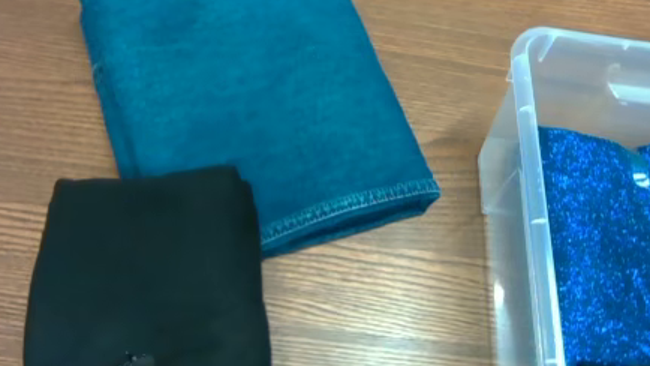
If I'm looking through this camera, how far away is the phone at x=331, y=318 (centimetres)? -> No phone visible
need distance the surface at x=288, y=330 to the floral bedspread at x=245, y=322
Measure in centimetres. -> Can't see any floral bedspread
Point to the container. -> x=527, y=239
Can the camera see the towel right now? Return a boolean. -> True
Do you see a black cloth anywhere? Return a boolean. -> True
